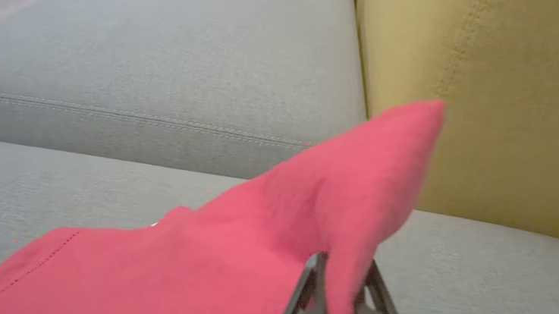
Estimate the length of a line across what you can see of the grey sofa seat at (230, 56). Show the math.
Actual size ~ 51.9 cm
Opposite edges: (2, 22), (360, 76)
Size in pixels = sqrt((360 - 2)**2 + (76 - 22)**2) = 362 px
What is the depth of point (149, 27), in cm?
53.6
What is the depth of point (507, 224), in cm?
44.7
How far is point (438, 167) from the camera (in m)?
0.415
